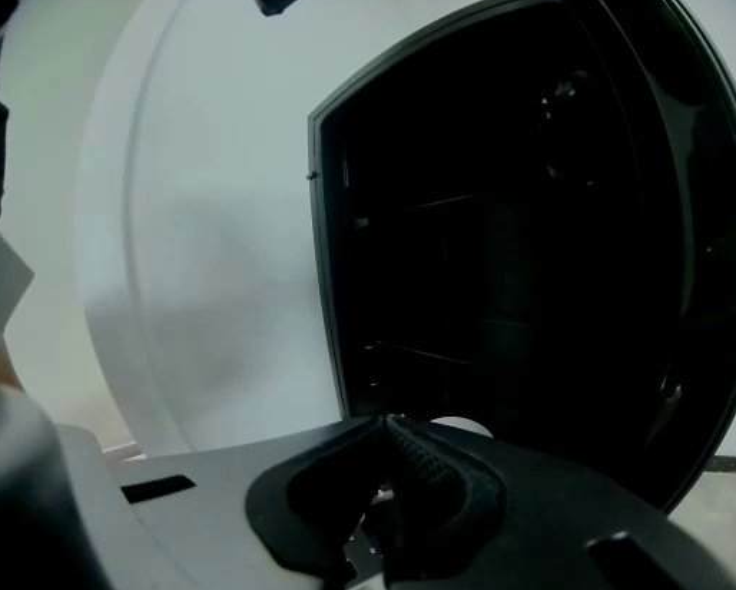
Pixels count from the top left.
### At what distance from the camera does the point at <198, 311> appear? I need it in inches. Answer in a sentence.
The z-distance from the camera to the point at <198, 311> is 14.1 in.

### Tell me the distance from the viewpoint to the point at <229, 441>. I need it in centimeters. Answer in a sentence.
The range from the camera to the point at <229, 441> is 40.0 cm.

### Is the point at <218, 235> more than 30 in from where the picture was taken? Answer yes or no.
no

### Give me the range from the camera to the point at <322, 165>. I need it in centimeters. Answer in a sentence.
Along the camera's viewing axis, the point at <322, 165> is 27.5 cm out.

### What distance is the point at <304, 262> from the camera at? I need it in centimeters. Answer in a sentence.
The point at <304, 262> is at a depth of 49.4 cm.

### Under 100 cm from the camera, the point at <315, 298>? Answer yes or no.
yes

